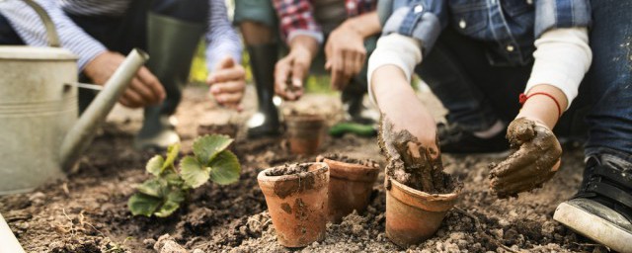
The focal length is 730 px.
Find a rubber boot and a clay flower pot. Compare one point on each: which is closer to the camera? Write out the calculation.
Rubber boot: at (170, 73), depth ≈ 160.7 cm
Clay flower pot: at (296, 202), depth ≈ 86.9 cm
Depths: 86.9 < 160.7
Closer: clay flower pot
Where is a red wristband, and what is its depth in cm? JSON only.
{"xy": [525, 98], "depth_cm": 93.6}
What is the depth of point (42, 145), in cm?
117.6
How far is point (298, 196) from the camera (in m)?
0.867
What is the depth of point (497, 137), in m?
1.322
